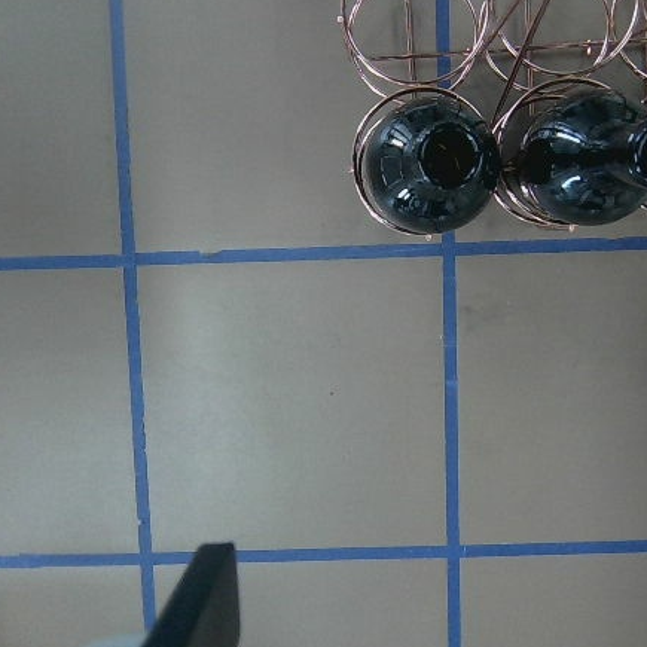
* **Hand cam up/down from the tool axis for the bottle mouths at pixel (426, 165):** up
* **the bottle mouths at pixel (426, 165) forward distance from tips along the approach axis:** 5 inches
